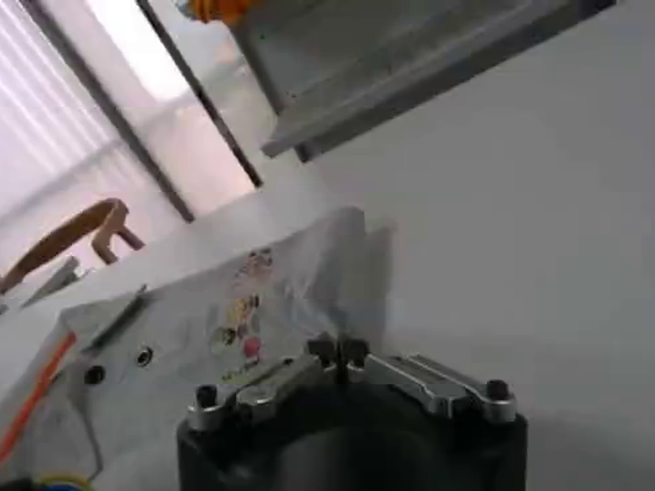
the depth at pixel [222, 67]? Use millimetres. 1613 millimetres.
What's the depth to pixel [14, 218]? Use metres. 2.098 metres.
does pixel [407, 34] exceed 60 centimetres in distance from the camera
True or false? True.
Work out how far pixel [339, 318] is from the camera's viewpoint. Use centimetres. 26.1 centimetres.
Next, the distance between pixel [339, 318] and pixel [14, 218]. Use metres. 2.385 metres.
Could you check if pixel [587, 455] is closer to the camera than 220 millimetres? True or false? True.
